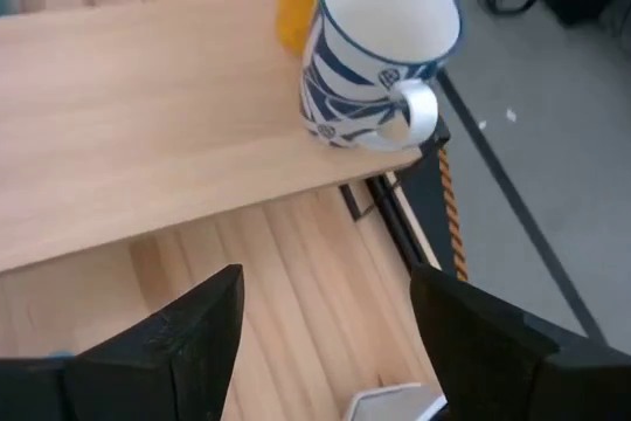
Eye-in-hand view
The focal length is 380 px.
Tell me how much farther the gripper must advance to line up with the blue-patterned white mug. 12 cm
In end-effector terms, how much left/right and up/down until the tool tip points at the blue-patterned white mug? right by 3 cm, up by 6 cm
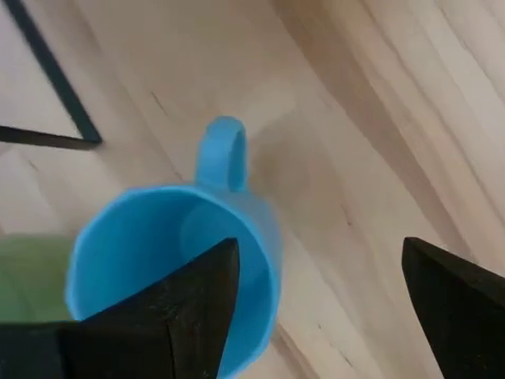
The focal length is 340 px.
Tell me how much farther the gripper must advance to line up with the blue mug located at x=146, y=244. 7 cm
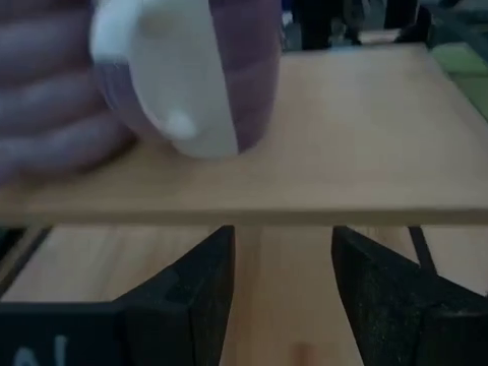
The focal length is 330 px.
Tell me how much farther the gripper must advance to line up with the purple mug located at x=187, y=71. 5 cm
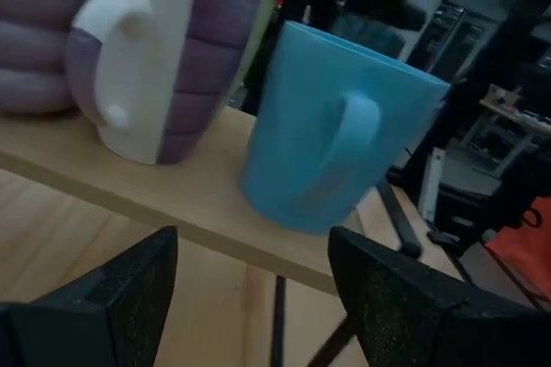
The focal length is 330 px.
Tell me how much farther the gripper must advance to line up with the blue mug located at x=339, y=133. 3 cm
